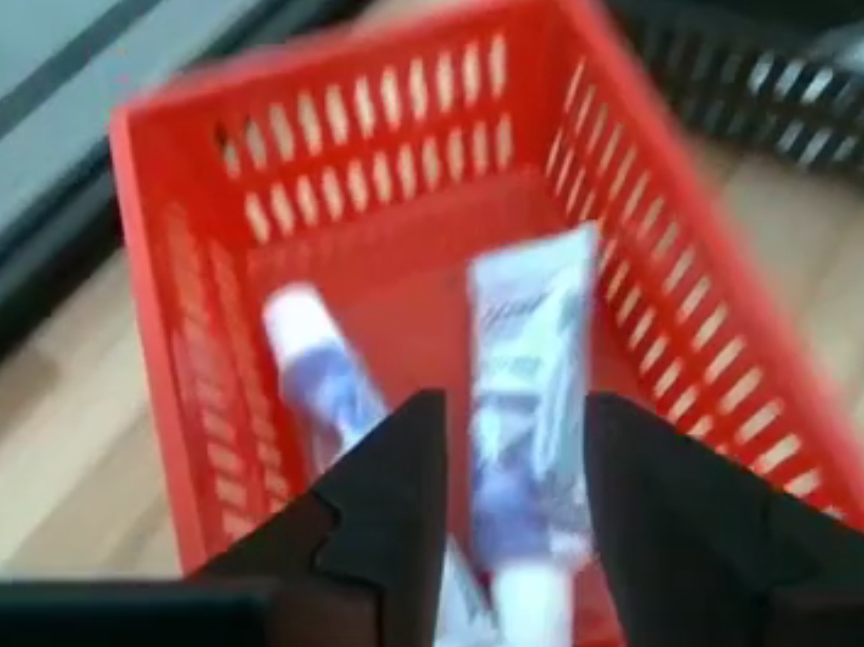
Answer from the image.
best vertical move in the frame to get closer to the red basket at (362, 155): up
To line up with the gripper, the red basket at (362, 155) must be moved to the right in this image.
